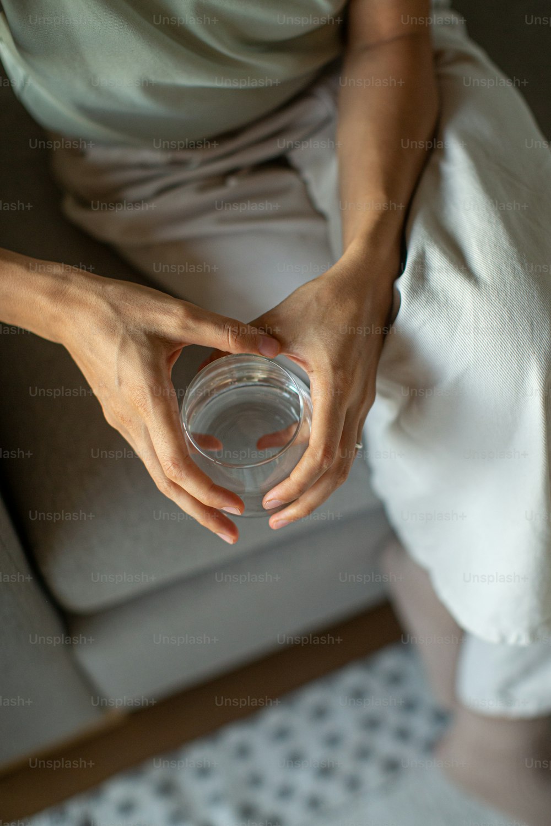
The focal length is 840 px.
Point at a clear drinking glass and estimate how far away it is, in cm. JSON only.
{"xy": [246, 425], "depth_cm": 51.1}
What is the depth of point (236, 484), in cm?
47.3
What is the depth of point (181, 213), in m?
0.59
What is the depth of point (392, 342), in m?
0.50
